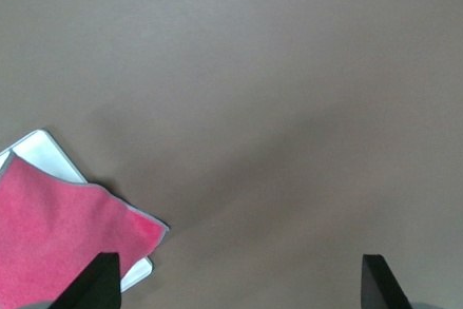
Operator: Should the end effector go left or right so it's aligned with the pink cloth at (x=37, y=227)?
Robot: left
Operator: Would a 100 mm advance of the TCP along its approach vector fall short of the pink cloth? (yes/no)
Robot: yes
